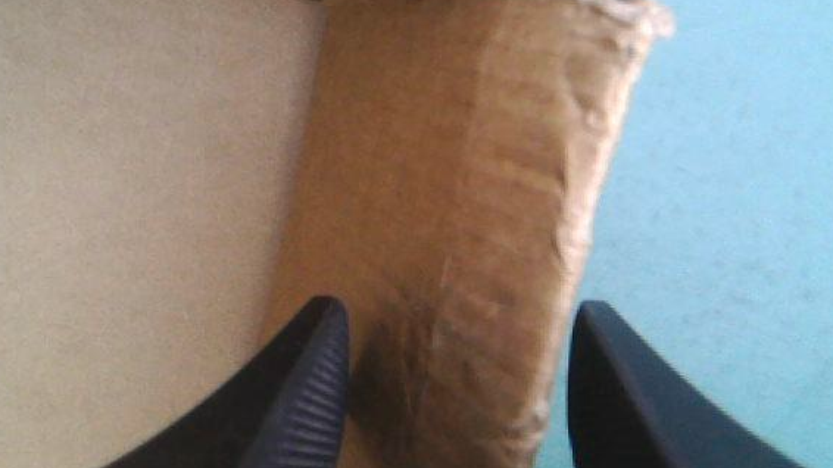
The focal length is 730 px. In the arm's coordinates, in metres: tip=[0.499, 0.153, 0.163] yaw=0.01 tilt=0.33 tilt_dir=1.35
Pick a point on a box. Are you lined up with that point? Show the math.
Box: at (281, 80)
Spot straight below the gripper: (459, 351)
Gap right in the image ≈ -0.040 m
Gap up in the image ≈ 0.049 m
Image right, in the arm's axes = (cos(yaw), sin(yaw)) = (cos(0.01), sin(0.01)) = (1.000, 0.010)
Image up, in the arm's axes = (-sin(yaw), cos(yaw)) = (-0.010, 1.000)
Move = gap right × image right + gap up × image up = -0.040 × (1.000, 0.010) + 0.049 × (-0.010, 1.000) = (-0.040, 0.049) m
Goal = tip + move = (0.499, 0.153) + (-0.040, 0.049) = (0.459, 0.202) m
Distance to move = √((-0.040)² + 0.049²) = 0.063 m
Lined up (within 0.02 m)? 0.063 ≥ 0.02, so no
